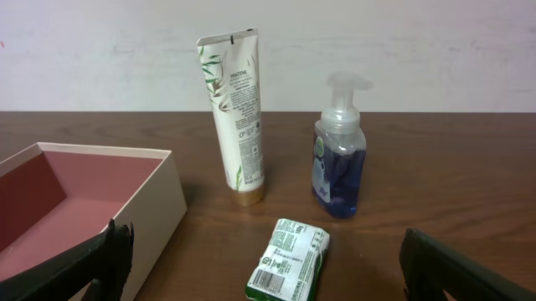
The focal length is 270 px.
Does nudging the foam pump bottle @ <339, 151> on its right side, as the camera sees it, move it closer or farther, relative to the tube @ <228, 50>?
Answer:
closer
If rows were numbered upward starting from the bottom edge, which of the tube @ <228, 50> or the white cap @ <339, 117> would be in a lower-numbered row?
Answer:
the white cap
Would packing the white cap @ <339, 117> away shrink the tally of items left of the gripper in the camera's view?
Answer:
no
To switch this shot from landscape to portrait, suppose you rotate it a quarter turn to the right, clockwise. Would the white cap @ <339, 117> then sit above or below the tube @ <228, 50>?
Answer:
below
